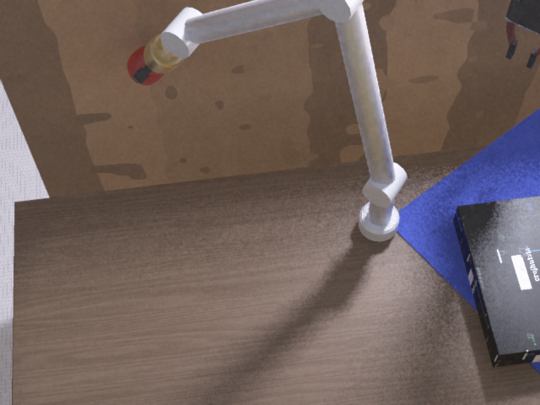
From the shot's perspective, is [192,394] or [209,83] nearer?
[192,394]

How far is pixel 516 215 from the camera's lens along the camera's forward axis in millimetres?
1680

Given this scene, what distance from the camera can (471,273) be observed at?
1.66 meters

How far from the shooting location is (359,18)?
131.2cm

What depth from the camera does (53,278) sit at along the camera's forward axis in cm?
169.5

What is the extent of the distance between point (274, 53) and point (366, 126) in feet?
1.52

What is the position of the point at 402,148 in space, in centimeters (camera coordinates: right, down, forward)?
(31.9, -13.1, 223.4)

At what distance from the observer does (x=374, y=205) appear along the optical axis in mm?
1648

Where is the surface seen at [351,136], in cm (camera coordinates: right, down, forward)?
(18.9, -15.4, 216.3)

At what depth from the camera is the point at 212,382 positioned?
158.6 centimetres

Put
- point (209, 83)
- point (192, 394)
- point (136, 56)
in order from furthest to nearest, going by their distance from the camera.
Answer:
point (209, 83) → point (136, 56) → point (192, 394)

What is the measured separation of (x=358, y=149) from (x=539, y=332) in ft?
2.55

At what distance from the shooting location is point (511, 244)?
1649 mm

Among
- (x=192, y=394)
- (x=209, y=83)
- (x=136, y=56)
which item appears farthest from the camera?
(x=209, y=83)

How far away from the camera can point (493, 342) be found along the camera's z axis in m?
1.57

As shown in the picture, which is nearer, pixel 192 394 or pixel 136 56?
pixel 192 394

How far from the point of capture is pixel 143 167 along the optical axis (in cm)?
215.9

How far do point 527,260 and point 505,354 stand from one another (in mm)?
186

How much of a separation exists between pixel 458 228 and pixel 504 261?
11.4cm

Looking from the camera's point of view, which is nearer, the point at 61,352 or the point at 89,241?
the point at 61,352

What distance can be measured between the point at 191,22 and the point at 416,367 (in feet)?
2.26

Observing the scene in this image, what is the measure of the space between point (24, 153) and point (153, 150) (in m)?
1.00

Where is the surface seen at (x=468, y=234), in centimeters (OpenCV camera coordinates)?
(35.4, 5.8, 166.1)
